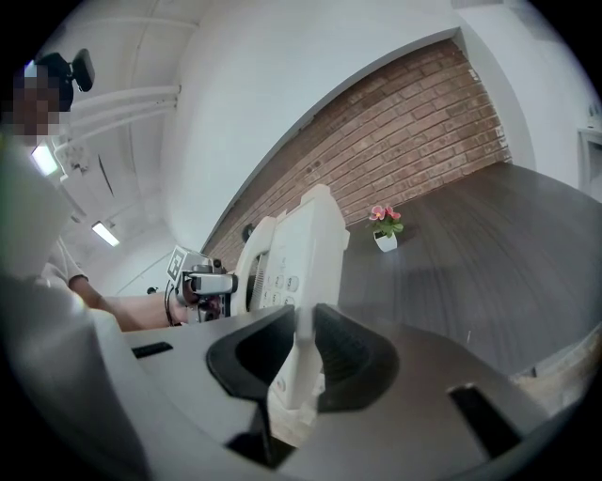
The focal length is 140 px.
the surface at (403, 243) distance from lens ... 44.8 cm
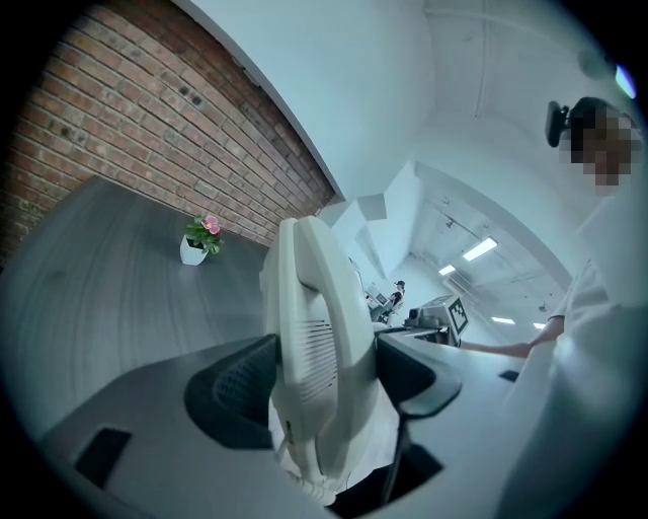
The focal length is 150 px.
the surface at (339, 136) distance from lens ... 72.9 cm
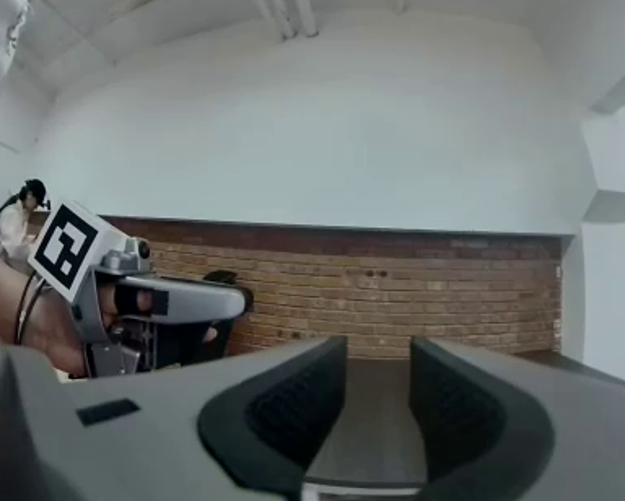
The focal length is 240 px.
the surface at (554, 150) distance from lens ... 87.7 cm
